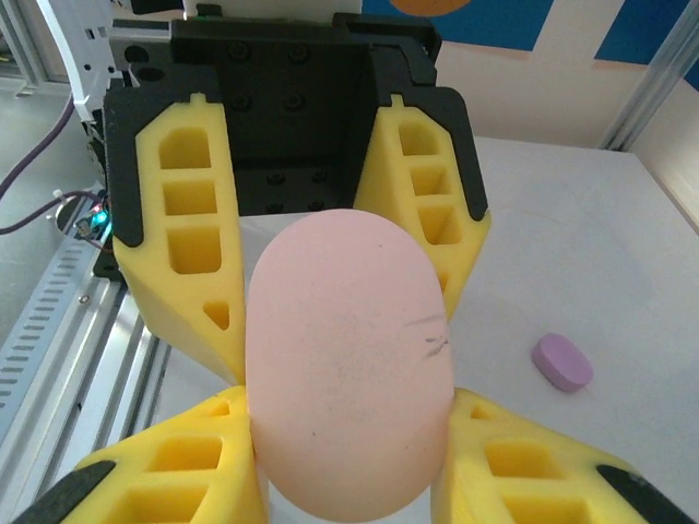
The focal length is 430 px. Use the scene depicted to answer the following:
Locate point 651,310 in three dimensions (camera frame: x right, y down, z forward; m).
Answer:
(0.374, 0.060, 0.523)

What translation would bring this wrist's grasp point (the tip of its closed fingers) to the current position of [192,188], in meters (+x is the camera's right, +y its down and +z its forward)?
(-0.036, -0.050, 0.002)

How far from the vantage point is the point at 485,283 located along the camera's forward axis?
1.704 feet

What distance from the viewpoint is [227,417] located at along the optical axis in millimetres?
77

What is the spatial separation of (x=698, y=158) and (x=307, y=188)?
0.77m

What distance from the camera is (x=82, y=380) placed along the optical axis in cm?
38.3

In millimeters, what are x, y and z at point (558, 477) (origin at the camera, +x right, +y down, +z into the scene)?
(30, 31, 60)

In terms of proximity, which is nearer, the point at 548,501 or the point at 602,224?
the point at 548,501

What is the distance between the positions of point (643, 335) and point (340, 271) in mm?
545

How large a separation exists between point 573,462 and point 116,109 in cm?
11.3

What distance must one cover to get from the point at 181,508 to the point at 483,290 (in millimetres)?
488

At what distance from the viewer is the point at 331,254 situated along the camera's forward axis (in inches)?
3.31

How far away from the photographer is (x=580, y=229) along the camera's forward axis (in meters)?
0.61

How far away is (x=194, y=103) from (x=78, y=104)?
349 millimetres

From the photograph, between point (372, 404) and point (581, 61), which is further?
point (581, 61)

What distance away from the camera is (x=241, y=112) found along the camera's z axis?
0.13 m

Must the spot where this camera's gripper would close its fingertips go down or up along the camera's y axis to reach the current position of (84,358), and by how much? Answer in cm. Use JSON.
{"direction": "down", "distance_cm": 5.6}

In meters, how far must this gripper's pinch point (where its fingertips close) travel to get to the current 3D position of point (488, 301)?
0.44

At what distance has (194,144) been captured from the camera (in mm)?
102

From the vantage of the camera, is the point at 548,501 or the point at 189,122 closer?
the point at 548,501

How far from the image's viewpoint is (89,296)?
0.44 meters

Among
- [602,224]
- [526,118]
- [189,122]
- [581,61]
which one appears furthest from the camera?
[526,118]

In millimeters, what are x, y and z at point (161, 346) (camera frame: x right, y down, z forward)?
(-181, 82, 415)

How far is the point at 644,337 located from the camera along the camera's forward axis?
49.3 cm

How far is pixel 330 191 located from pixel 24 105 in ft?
2.33

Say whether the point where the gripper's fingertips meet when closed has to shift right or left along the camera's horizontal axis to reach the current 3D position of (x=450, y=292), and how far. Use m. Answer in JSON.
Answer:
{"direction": "right", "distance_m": 0.023}

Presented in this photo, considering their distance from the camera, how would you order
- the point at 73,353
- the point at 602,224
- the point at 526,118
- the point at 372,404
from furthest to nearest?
the point at 526,118
the point at 602,224
the point at 73,353
the point at 372,404
